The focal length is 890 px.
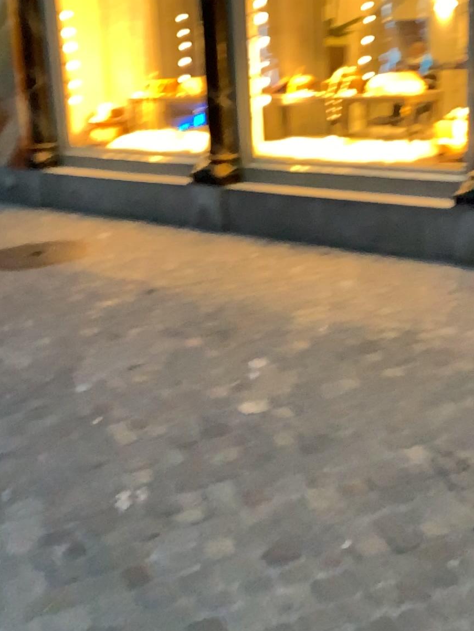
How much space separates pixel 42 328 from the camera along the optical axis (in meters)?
4.27

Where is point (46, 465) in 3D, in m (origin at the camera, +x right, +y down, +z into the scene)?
(-0.60, 0.47, 2.92)

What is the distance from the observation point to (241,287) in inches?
182

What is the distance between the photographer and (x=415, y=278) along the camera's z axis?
4.53m

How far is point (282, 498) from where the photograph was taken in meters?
2.56

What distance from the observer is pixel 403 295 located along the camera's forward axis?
429 centimetres

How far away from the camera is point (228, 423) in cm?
307

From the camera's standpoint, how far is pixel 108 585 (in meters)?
2.26

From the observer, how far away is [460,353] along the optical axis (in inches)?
138

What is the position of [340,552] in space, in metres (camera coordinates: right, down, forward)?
(0.26, 0.59, 2.28)

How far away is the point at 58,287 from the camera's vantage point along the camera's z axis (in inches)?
192

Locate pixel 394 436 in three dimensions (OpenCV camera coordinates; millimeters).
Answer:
(504, 385, 2861)
